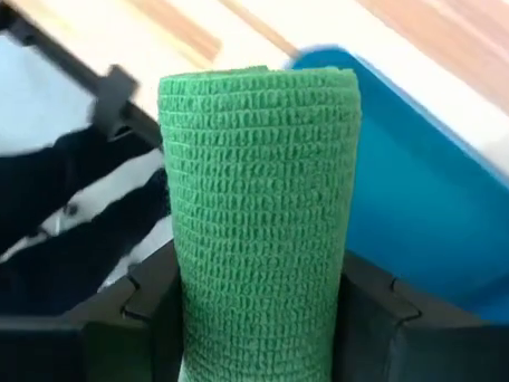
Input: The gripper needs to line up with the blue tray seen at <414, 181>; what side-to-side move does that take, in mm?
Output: right 112mm
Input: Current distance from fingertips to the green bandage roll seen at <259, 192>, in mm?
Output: about 46mm
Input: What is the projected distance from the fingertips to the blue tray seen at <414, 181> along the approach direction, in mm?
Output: about 111mm
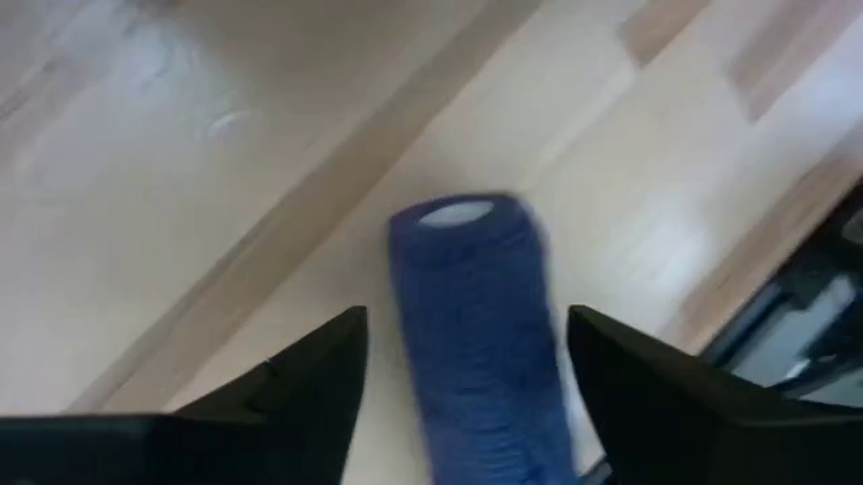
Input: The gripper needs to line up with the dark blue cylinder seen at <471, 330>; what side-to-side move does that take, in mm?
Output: left 1mm
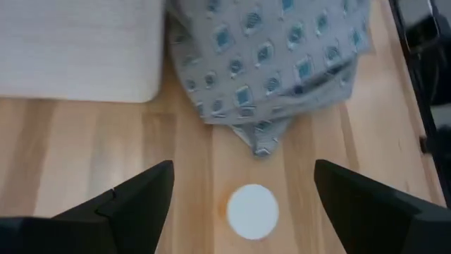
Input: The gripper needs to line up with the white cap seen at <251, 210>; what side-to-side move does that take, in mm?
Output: right 12mm
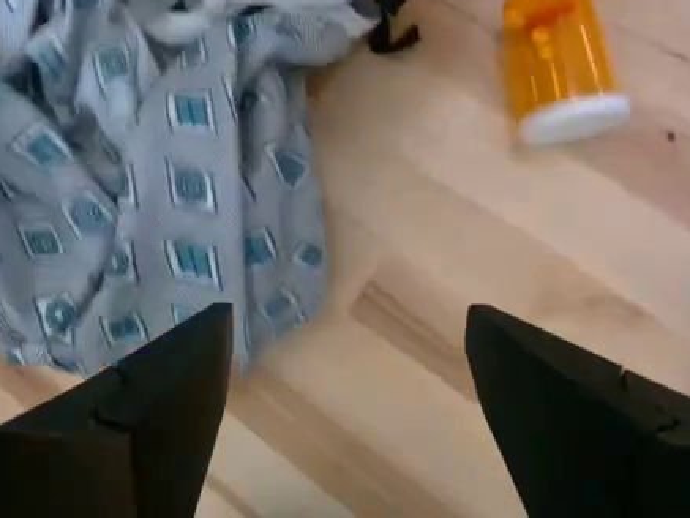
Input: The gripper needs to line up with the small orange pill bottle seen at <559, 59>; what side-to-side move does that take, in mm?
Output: right 106mm
